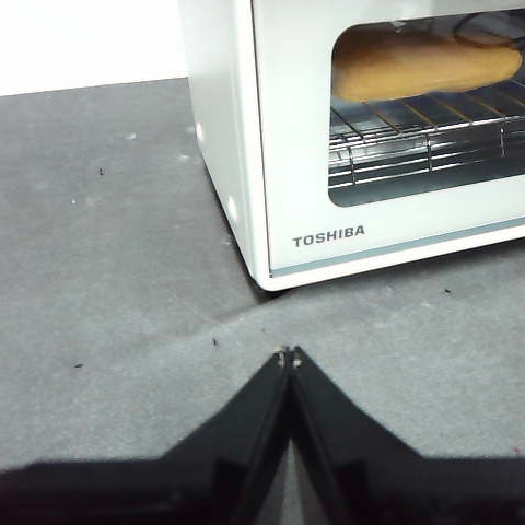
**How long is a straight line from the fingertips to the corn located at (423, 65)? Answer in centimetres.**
The fingertips are 26.2 cm from the corn located at (423, 65).

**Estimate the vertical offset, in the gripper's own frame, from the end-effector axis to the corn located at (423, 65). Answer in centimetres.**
The gripper's vertical error to the corn located at (423, 65), expressed in its own frame, is 7.8 cm up.

